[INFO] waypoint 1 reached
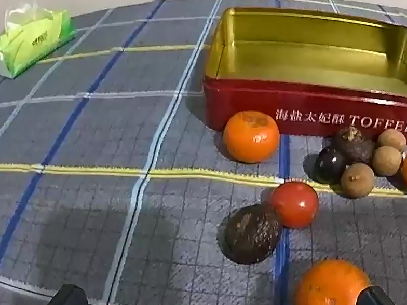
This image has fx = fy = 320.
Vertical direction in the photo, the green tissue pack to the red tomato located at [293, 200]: down.
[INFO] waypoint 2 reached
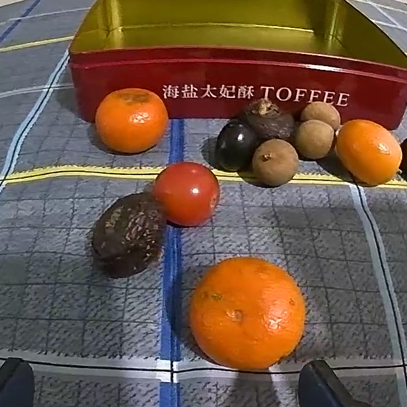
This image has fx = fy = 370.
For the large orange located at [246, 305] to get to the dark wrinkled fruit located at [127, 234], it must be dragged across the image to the left.
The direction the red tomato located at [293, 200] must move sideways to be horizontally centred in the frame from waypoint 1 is left.
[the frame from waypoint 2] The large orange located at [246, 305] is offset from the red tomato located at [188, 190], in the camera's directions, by 1.6cm right, 4.6cm down and 4.3cm back.
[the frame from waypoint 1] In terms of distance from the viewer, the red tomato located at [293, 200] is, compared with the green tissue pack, closer.
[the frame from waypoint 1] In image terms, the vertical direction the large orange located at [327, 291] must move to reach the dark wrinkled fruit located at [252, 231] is up.
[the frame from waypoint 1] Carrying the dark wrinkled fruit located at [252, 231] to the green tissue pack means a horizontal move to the left in the frame.
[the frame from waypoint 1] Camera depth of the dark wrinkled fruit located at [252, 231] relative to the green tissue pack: closer.
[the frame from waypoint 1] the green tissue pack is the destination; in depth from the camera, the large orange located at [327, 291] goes farther
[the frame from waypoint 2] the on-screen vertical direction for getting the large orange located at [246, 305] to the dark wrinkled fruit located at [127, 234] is up
